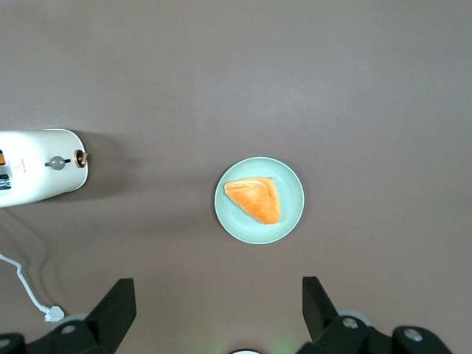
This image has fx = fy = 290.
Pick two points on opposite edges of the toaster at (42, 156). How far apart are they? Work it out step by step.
Real size: about 12.9 cm
Edges: (41, 130), (44, 199)
Size in the image = sqrt((44 - 41)^2 + (199 - 130)^2) = 69 px
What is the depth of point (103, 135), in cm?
62.5
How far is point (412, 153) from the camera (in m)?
0.648
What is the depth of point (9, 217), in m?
0.650
